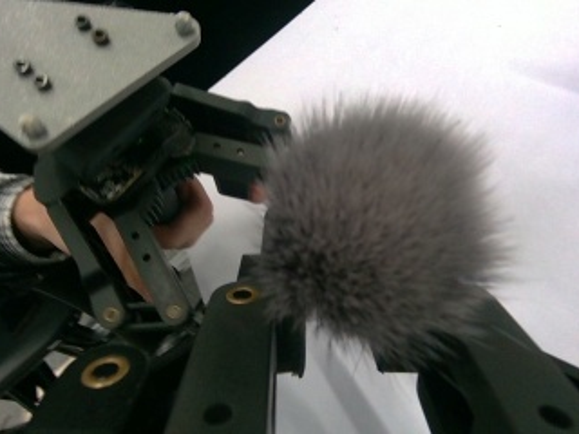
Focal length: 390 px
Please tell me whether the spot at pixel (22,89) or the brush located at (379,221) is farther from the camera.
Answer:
The spot at pixel (22,89).
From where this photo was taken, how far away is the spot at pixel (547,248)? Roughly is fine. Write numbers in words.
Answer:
Nineteen centimetres.
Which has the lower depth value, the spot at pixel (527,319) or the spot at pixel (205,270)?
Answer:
The spot at pixel (527,319).
